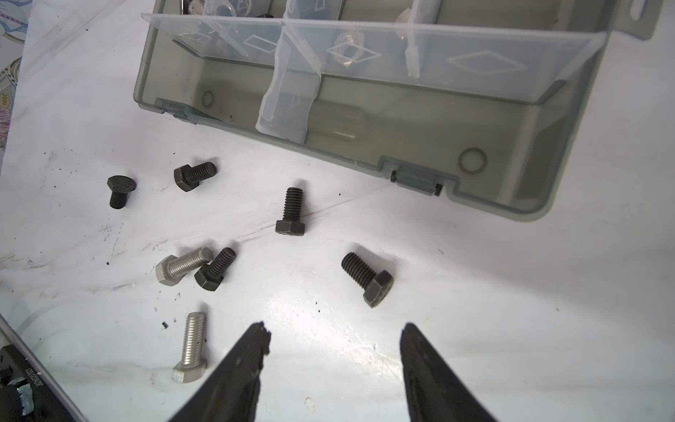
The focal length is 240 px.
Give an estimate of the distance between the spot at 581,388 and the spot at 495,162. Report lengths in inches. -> ~4.7 inches
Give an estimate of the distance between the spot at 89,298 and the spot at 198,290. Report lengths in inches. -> ~7.5 inches
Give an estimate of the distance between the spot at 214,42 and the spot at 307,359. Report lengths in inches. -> ~9.9 inches
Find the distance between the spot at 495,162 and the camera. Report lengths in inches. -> ~5.8 inches
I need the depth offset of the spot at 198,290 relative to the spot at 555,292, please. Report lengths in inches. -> ~3.8 inches
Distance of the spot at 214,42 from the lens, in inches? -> ~7.6 inches
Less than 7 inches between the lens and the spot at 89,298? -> no
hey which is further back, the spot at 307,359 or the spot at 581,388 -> the spot at 307,359
